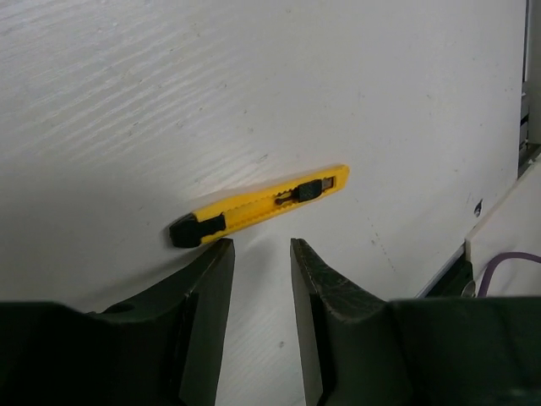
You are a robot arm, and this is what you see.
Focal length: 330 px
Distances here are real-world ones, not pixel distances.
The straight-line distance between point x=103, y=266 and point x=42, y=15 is 3 inches.
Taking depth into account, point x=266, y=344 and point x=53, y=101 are 6 inches apart.
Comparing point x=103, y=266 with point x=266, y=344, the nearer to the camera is point x=103, y=266.
